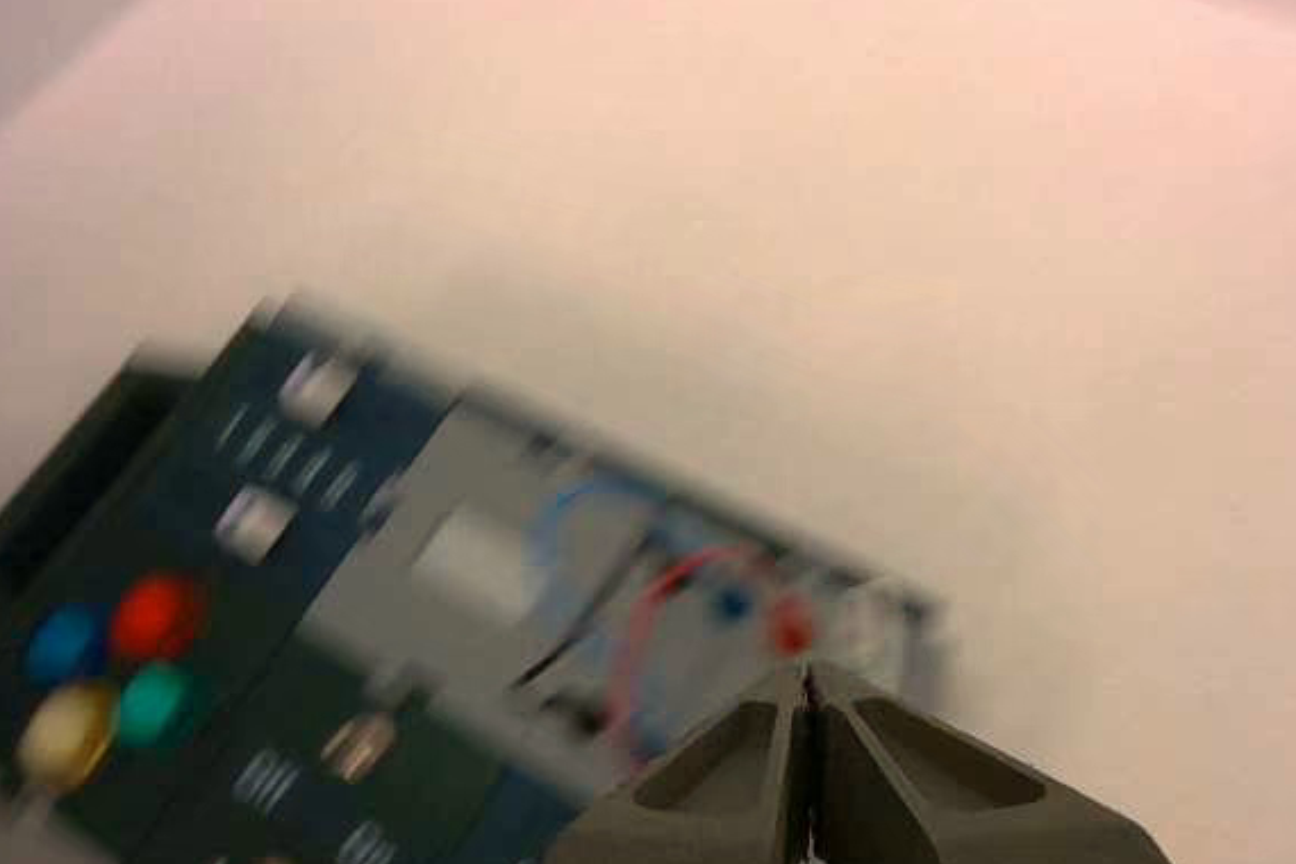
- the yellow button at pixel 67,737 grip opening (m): 0.030
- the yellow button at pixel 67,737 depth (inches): 13.0
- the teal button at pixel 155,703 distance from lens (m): 0.330
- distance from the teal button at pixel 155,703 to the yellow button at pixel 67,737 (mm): 34
